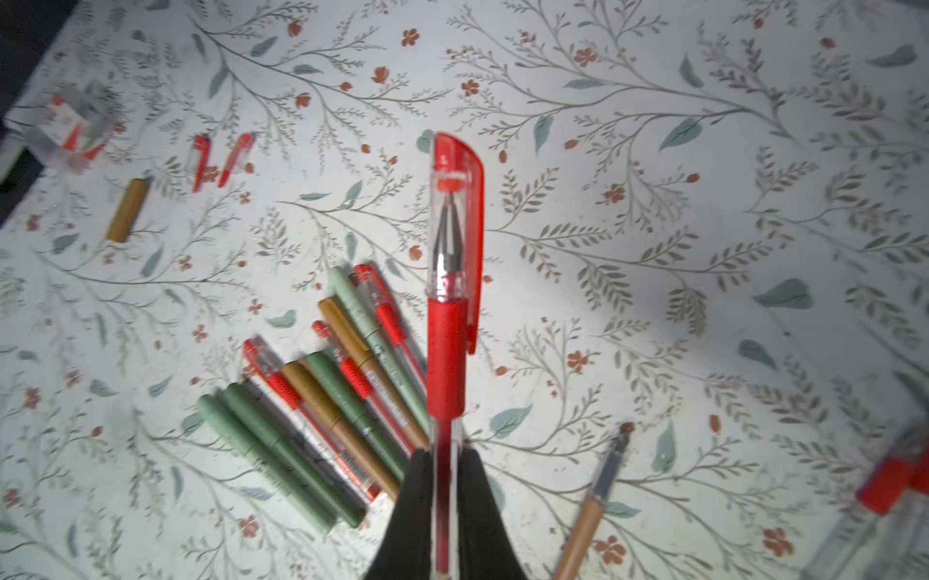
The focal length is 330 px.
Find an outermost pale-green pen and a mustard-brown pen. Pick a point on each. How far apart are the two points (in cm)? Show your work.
Outermost pale-green pen: pixel (217, 415), depth: about 24.7 cm
Mustard-brown pen: pixel (334, 312), depth: about 24.2 cm
Offset in the image plane: about 11.6 cm
Depth offset = 24.7 - 24.2 = 0.5 cm
Straight-line distance = sqrt(offset in the image plane^2 + depth offset^2) = sqrt(11.6^2 + 0.5^2) = 11.6 cm
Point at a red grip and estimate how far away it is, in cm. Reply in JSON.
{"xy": [446, 375], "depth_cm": 8.0}
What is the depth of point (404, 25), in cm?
28.7
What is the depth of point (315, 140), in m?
0.285
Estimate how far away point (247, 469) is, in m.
0.249
